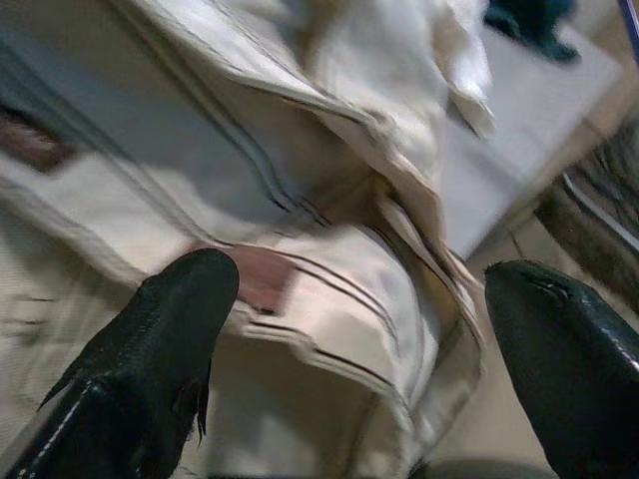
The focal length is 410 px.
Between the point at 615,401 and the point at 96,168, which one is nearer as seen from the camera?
the point at 615,401

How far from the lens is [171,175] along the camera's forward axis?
15.8 cm

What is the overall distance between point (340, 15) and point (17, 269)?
0.159 m

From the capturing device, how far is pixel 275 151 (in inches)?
7.12

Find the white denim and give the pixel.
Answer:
(329, 300)

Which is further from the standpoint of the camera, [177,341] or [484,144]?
[484,144]

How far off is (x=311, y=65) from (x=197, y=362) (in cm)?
14.4

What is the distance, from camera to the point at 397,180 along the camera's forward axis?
16.7 centimetres

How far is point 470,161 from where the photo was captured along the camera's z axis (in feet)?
1.162

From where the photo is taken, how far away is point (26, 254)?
126 mm

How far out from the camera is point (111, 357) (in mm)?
61

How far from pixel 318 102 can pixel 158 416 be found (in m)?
0.117

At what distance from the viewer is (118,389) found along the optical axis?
5.9cm

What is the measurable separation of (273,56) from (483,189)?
0.237 meters

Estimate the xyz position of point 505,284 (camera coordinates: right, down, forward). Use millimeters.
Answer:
(42, 10, 92)

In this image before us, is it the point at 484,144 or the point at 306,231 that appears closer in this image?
the point at 306,231

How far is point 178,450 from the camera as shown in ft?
0.233

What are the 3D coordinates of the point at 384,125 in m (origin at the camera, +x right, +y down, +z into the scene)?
(0.024, -0.046, 0.159)
